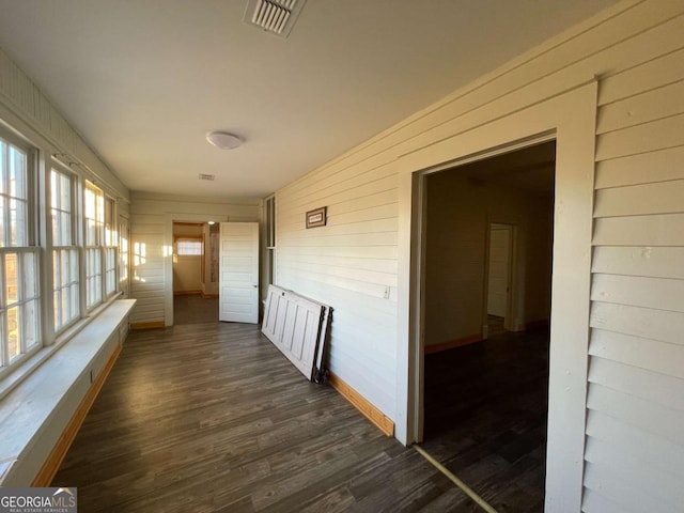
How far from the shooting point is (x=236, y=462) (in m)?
2.03

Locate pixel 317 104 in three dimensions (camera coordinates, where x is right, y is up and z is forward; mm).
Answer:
(-168, 1066, 1964)

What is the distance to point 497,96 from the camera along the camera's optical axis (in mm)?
1565

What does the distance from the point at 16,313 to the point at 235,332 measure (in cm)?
351

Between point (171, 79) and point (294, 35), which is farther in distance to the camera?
point (171, 79)

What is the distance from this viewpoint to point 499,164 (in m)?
3.62

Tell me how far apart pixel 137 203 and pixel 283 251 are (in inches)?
115

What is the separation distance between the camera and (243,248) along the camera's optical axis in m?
5.79

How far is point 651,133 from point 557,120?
0.34 metres

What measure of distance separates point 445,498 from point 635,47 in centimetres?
247

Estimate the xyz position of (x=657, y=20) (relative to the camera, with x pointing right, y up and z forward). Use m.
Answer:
(1.17, 0.87, 1.04)

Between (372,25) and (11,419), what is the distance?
254 cm

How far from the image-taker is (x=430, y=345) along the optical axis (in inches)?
167

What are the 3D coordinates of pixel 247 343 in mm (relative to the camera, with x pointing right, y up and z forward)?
(-1523, -1403, 4520)

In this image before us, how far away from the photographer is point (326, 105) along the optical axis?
1.98 m

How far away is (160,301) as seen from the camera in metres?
5.32

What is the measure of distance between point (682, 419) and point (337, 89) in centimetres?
220

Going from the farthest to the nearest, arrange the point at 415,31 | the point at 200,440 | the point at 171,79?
the point at 200,440, the point at 171,79, the point at 415,31

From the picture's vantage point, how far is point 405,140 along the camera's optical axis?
220 cm

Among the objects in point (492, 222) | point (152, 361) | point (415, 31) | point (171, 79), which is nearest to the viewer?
point (415, 31)

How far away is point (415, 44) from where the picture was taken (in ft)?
4.50

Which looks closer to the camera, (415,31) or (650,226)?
(650,226)

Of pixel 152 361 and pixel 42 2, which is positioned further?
pixel 152 361
